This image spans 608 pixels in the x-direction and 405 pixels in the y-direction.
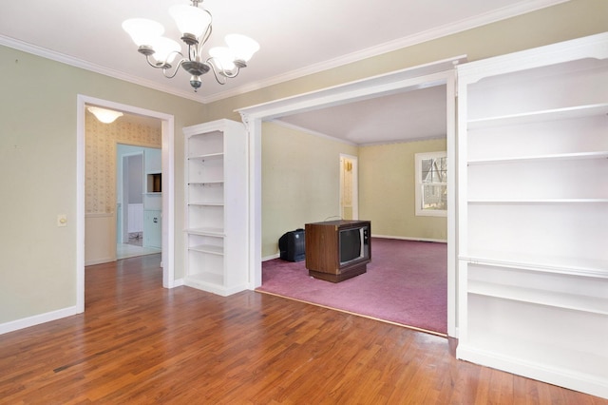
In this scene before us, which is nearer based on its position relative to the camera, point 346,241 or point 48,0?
point 48,0

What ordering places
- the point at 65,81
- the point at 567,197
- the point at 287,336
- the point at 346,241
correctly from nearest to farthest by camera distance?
the point at 567,197
the point at 287,336
the point at 65,81
the point at 346,241

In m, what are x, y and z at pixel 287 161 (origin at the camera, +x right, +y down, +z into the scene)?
(-0.34, -0.84, 6.24)

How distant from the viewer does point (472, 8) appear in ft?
7.75

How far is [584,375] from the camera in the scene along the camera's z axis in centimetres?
189

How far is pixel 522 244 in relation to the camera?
2.30m

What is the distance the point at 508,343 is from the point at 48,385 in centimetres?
319

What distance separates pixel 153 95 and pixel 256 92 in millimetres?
1324

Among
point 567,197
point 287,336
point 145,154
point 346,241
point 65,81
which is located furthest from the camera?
point 145,154

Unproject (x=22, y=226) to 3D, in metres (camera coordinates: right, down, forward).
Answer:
(-2.68, 0.23, 2.90)

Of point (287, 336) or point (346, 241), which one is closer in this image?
point (287, 336)

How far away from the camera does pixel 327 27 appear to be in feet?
8.57

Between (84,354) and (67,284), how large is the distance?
3.77 feet

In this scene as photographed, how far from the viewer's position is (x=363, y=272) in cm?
468

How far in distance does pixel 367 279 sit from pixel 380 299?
2.72 feet

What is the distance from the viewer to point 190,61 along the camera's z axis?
6.08 feet

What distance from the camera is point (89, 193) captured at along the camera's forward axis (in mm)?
5590

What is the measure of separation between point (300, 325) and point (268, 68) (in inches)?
108

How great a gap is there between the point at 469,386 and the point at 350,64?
2933 mm

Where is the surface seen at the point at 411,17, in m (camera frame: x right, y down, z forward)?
(0.87, -1.50, 2.48)

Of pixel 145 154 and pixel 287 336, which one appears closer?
pixel 287 336

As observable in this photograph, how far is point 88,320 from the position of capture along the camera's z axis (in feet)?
9.98

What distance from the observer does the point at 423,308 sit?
3.25 meters
